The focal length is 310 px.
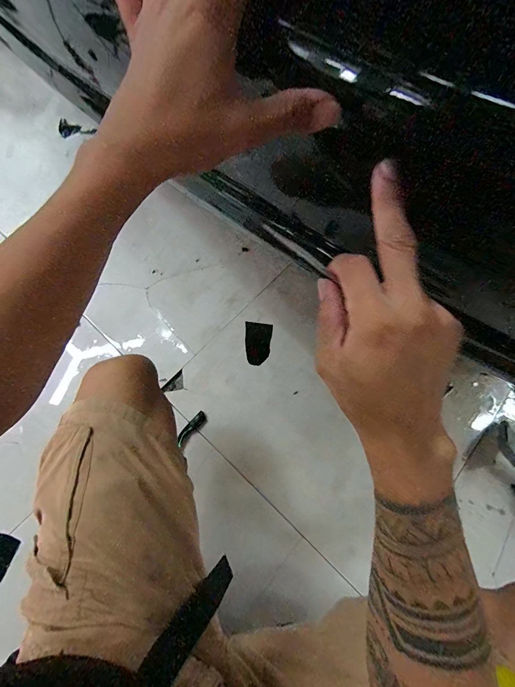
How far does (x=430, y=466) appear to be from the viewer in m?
0.182

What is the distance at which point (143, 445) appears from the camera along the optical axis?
0.392 m

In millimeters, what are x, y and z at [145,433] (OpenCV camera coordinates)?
(-144, 116, 401)

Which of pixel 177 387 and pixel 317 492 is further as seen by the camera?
pixel 177 387

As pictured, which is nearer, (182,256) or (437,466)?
(437,466)

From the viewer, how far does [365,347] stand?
17.1 cm

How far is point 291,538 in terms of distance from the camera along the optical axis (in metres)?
0.608

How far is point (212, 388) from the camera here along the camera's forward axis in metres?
0.705

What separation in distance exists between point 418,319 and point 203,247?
749 millimetres

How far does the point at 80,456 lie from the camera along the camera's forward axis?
0.360 metres

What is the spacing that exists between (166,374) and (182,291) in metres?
0.223

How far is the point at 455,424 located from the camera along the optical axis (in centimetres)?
71.6

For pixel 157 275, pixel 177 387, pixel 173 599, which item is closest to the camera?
pixel 173 599

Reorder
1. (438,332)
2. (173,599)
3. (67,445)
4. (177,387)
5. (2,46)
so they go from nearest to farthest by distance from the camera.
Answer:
(438,332) < (173,599) < (67,445) < (177,387) < (2,46)

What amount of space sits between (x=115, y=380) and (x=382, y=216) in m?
0.367

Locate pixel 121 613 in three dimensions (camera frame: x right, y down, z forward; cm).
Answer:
(-13.8, 27.3, 31.5)

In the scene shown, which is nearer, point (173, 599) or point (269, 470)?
point (173, 599)

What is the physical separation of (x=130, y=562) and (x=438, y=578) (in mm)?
303

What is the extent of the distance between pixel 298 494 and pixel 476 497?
37.9 centimetres

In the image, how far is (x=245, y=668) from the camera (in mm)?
327

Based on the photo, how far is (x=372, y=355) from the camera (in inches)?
6.61

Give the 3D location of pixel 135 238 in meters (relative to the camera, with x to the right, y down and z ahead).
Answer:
(-0.334, -0.287, 0.852)
